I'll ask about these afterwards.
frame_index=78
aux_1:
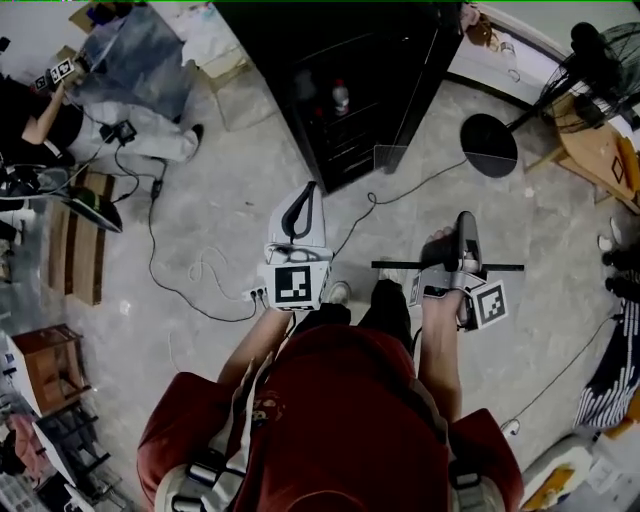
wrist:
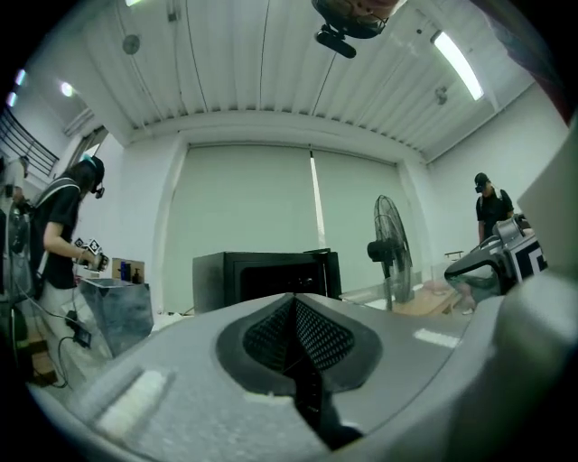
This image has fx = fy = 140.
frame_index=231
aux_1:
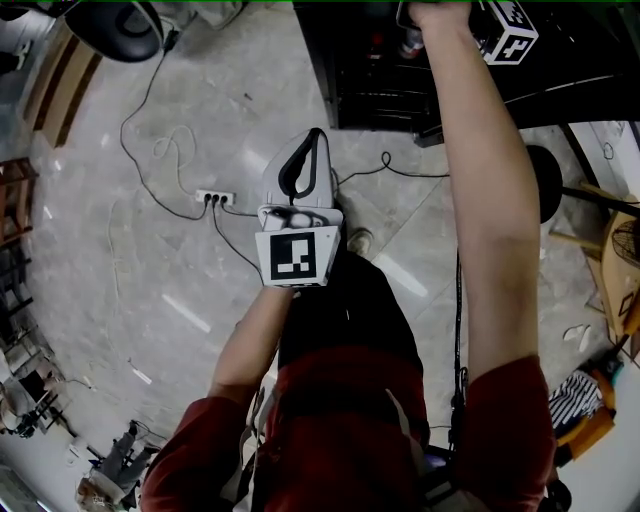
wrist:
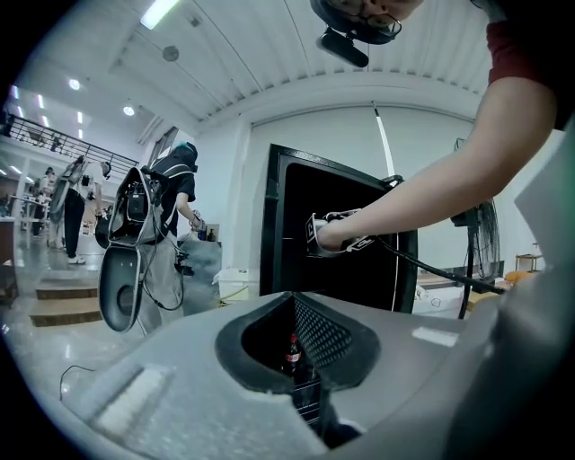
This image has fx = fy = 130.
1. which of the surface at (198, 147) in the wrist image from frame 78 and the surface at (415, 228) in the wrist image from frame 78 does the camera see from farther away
surface at (415, 228) in the wrist image from frame 78
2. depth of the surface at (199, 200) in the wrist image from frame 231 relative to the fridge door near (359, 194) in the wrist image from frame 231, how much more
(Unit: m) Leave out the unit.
1.30
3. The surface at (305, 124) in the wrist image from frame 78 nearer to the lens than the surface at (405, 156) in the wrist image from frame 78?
Yes.
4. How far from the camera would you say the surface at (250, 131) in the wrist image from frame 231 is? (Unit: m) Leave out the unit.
1.72
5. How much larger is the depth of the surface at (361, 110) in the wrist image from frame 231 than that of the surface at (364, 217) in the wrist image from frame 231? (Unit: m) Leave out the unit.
1.02
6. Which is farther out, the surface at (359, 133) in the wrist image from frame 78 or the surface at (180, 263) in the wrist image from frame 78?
surface at (359, 133) in the wrist image from frame 78
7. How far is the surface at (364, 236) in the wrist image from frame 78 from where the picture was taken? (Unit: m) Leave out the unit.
1.65
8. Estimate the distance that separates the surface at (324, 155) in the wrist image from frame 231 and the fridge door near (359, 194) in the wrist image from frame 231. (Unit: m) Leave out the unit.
1.25
